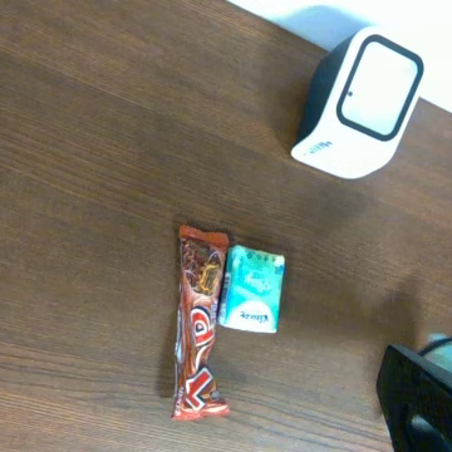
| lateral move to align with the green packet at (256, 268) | right 2.8 inches |
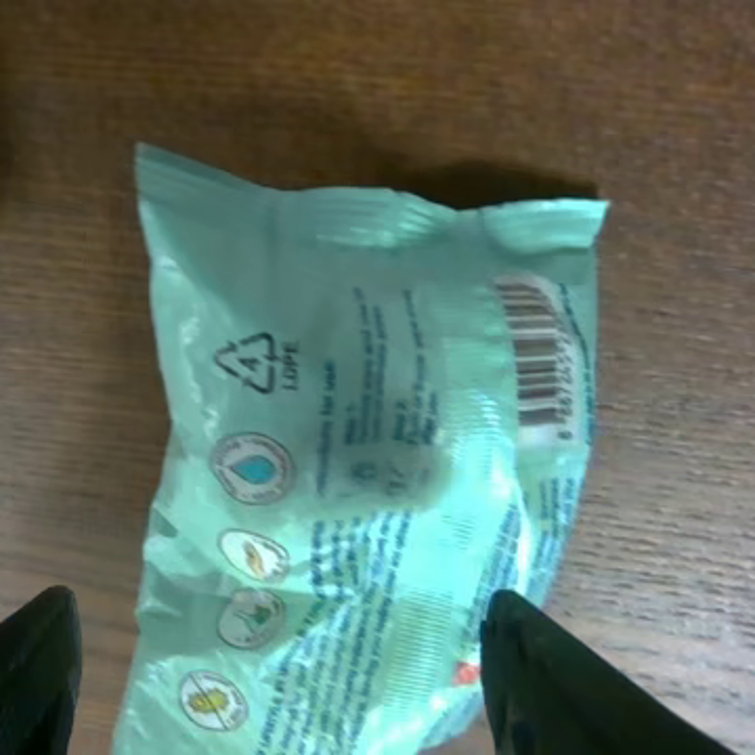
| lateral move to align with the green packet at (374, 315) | right 0.6 inches |
